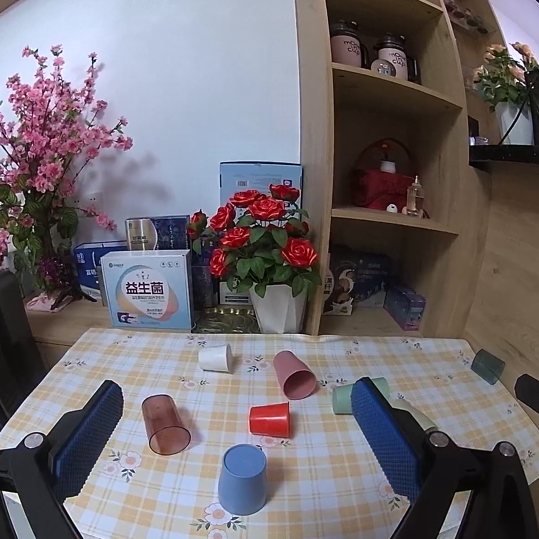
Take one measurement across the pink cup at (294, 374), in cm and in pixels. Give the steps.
True size ~ 11.4 cm
Endpoints: (283, 350), (305, 397)
Size in the image = sqrt((305 - 283)**2 + (397 - 350)**2) = 52 px
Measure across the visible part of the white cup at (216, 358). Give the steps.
True size ~ 7.6 cm
Endpoints: (198, 358), (231, 358)
Size in the image = 231 - 198 = 33 px
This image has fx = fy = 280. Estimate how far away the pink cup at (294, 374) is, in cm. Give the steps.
Distance from the camera = focal length * true size / size in the image = 280 * 11.4 / 52 = 61.4 cm
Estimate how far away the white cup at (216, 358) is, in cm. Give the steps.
Distance from the camera = focal length * true size / size in the image = 280 * 7.6 / 33 = 64.5 cm
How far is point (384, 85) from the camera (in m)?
0.515
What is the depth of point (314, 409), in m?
0.526
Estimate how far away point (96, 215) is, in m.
0.946
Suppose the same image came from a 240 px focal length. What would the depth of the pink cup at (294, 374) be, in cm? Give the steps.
Distance from the camera = focal length * true size / size in the image = 240 * 11.4 / 52 = 52.6 cm
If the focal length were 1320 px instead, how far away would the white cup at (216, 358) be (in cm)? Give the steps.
Distance from the camera = focal length * true size / size in the image = 1320 * 7.6 / 33 = 304.0 cm
